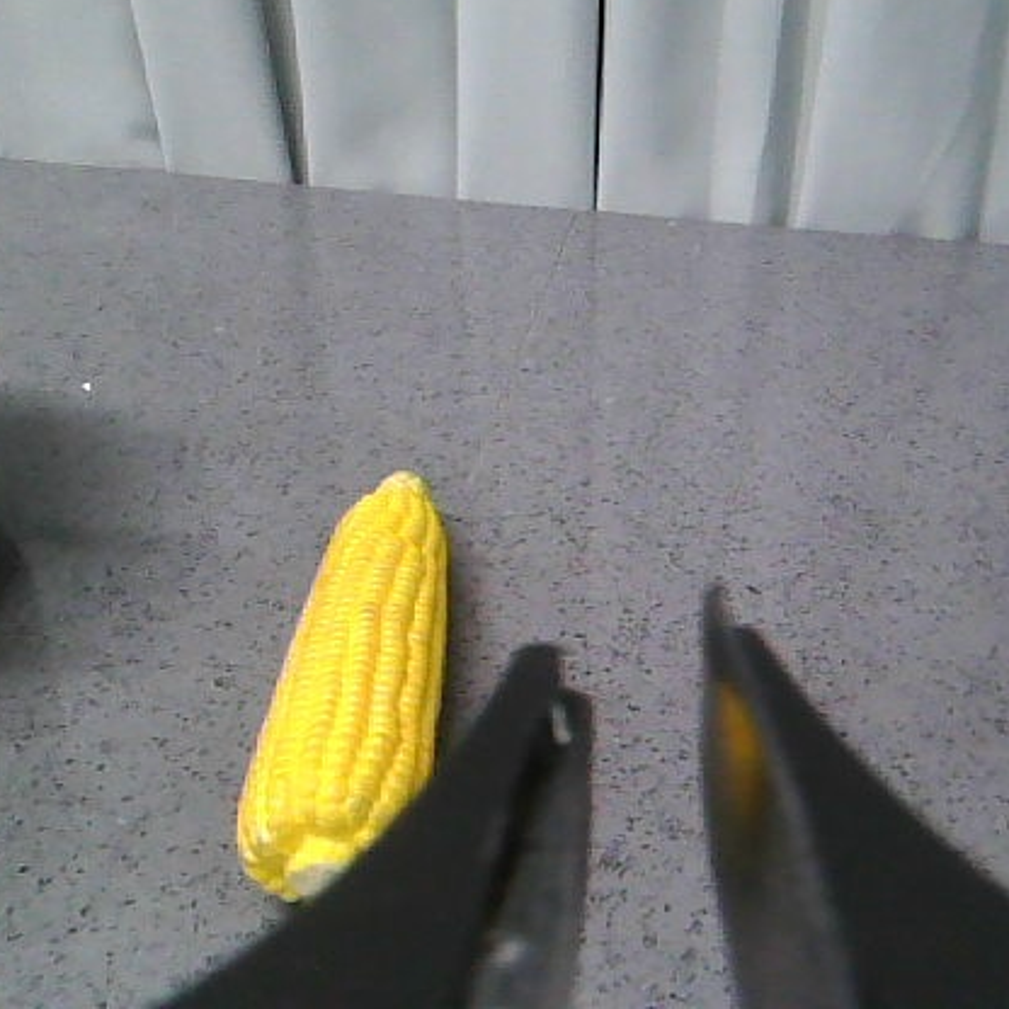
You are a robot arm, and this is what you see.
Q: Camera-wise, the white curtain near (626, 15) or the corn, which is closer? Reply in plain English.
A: The corn is closest.
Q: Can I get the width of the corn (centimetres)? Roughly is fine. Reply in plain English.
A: Approximately 5 centimeters.
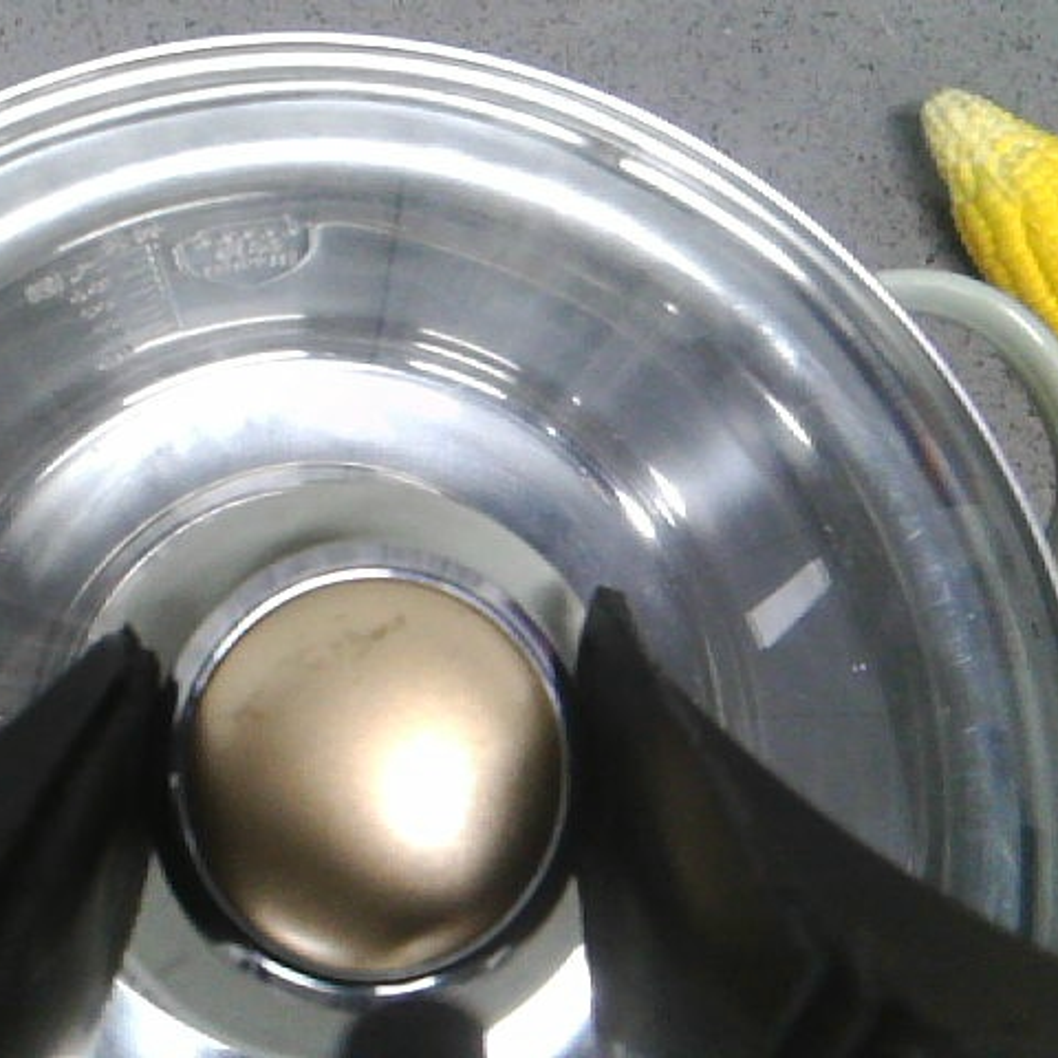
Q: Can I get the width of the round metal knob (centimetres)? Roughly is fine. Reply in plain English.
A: Approximately 4 centimeters.
